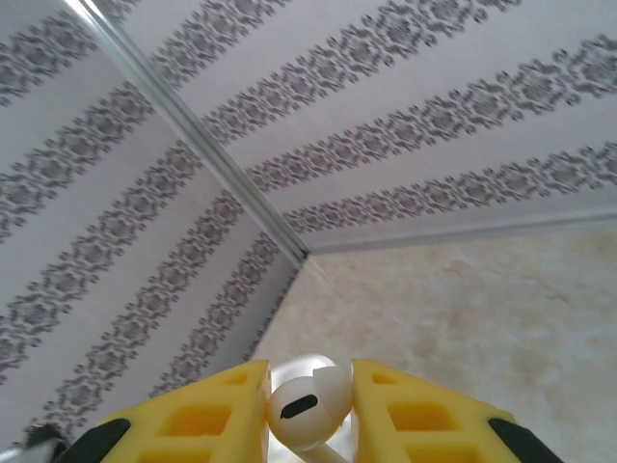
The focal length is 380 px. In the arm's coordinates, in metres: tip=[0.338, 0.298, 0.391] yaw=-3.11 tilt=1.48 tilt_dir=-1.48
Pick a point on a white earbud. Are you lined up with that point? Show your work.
White earbud: at (307, 405)
Spot straight below the gripper: (311, 378)
Gap right in the picture ≈ 0.000 m
Gap up in the picture ≈ -0.008 m
Picture right, in the arm's axes = (cos(yaw), sin(yaw)) = (cos(-3.11), sin(-3.11)) = (-1.000, -0.032)
Picture up, in the arm's axes = (-sin(yaw), cos(yaw)) = (0.032, -1.000)
Move = gap right × picture right + gap up × picture up = 0.000 × (-1.000, -0.032) + (-0.008) × (0.032, -1.000) = (0.000, 0.008) m
Goal = tip + move = (0.338, 0.298) + (0.000, 0.008) = (0.338, 0.306) m
Length of the move = √(0.000² + 0.008²) = 0.008 m
Lined up (within 0.02 m)? 0.008 < 0.02, so yes
